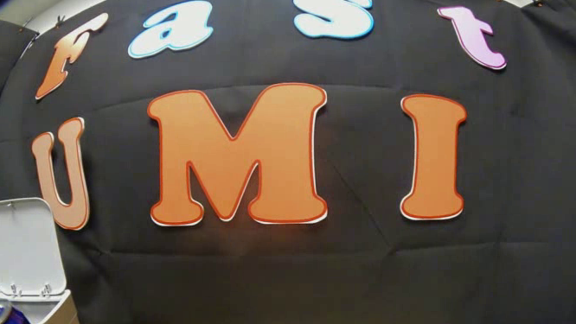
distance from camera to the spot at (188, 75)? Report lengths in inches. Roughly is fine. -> 22 inches
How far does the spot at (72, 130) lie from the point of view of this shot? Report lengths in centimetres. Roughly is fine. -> 54 centimetres
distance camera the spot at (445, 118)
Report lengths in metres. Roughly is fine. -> 0.53 metres
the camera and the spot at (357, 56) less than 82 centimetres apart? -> Yes
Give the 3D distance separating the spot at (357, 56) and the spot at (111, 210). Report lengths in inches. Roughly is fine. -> 26 inches
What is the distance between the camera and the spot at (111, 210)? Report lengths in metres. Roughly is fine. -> 0.54 metres
